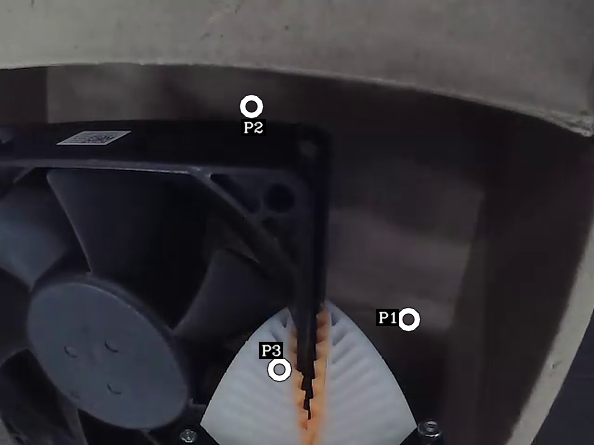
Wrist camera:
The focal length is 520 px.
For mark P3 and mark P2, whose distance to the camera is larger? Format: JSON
{"value": "mark P2"}
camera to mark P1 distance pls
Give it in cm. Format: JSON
{"value_cm": 17.3}
